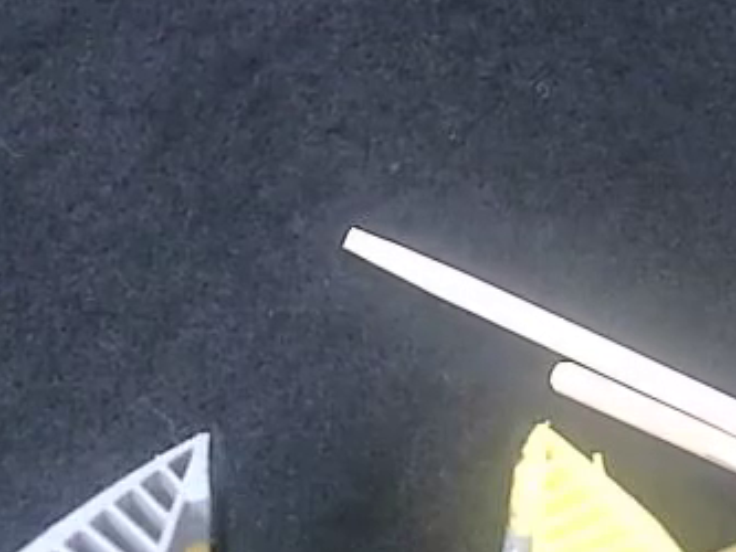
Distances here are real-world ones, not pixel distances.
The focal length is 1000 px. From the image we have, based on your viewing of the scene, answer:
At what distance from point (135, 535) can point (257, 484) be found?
5.6 centimetres

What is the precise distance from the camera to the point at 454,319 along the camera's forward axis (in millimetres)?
181

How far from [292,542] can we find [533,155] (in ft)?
0.282

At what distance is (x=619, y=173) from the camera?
0.643 feet

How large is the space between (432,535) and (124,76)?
10.0 centimetres

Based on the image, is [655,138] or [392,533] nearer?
[392,533]

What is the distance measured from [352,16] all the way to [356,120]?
0.023 metres

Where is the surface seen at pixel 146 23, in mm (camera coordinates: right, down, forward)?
(-42, -48, 192)

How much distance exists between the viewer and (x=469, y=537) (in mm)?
168

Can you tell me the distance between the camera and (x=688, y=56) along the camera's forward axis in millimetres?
207

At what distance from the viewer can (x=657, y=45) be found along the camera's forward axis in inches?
8.15

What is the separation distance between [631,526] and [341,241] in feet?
0.276

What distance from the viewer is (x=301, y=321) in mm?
176

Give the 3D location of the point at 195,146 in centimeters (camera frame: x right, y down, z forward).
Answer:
(-3.2, -2.4, 18.5)

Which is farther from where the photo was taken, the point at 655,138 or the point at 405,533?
the point at 655,138

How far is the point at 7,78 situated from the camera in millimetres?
184

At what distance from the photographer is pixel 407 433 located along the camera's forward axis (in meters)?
0.172

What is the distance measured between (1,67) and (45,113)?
12mm

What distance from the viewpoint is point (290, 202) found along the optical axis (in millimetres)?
184

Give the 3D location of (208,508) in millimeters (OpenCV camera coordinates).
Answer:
(-19, 28, 120)

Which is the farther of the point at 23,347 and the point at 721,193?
the point at 721,193
